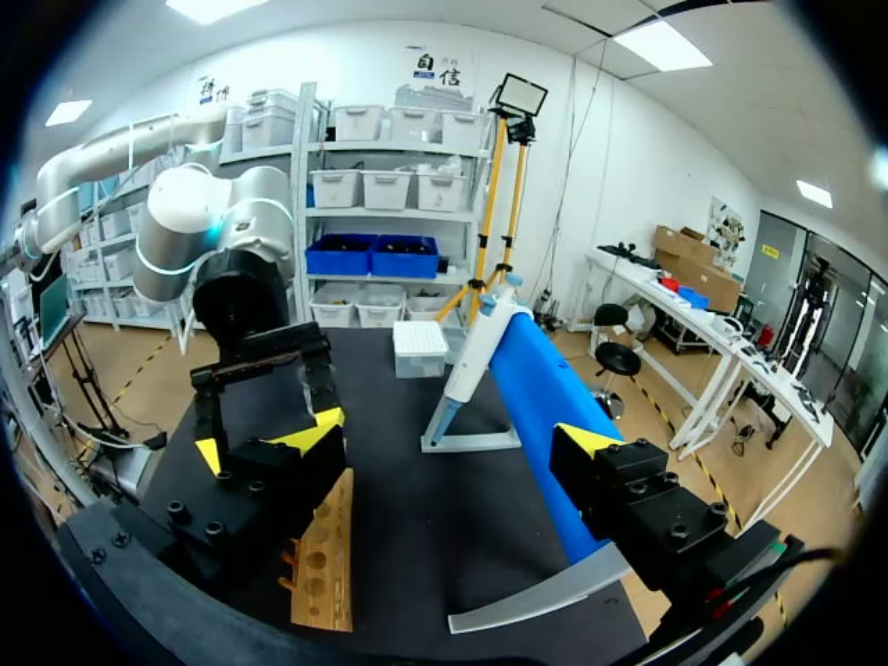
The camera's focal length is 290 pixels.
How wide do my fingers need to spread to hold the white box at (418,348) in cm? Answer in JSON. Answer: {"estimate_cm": 11.0}
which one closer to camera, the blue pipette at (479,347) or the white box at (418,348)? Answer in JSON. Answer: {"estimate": "blue pipette"}
